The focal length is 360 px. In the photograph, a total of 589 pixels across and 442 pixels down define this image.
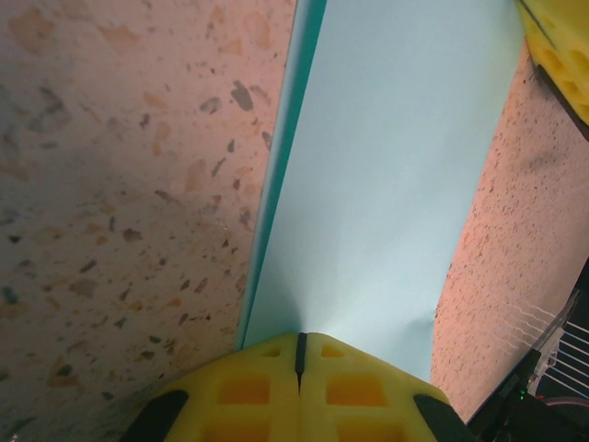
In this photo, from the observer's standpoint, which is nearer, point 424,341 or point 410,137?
point 410,137

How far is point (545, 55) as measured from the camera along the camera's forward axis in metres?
0.12

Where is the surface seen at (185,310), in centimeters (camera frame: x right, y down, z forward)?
(-2.0, 1.7, 6.6)

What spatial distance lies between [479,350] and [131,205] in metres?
0.26

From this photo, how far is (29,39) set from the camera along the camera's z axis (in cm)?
3.9

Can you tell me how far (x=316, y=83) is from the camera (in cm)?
6.7

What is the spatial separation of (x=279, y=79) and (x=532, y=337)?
459 mm

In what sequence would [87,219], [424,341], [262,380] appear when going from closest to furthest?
[87,219] < [262,380] < [424,341]

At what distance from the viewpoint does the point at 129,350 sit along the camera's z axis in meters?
0.06

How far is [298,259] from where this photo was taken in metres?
0.08

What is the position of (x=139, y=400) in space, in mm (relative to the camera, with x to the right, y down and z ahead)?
(-29, 34, 66)

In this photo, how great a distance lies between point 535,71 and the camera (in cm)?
13.5

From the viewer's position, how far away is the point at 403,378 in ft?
0.22

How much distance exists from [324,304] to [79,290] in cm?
6.0

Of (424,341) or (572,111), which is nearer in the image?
(572,111)

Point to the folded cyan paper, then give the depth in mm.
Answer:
[386, 185], 96 mm

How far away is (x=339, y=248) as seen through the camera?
9.1 centimetres

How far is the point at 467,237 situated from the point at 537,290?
219 millimetres
